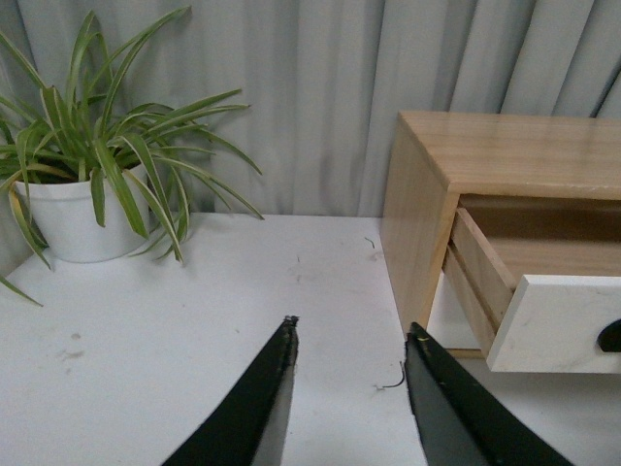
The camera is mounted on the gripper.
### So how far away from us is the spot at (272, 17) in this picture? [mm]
545 mm

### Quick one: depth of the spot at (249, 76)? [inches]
23.0 in

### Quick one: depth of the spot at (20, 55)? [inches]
18.6 in

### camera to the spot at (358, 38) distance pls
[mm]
547 mm

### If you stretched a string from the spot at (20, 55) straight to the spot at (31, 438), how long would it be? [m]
0.438 m

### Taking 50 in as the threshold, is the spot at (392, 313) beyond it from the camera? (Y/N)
N

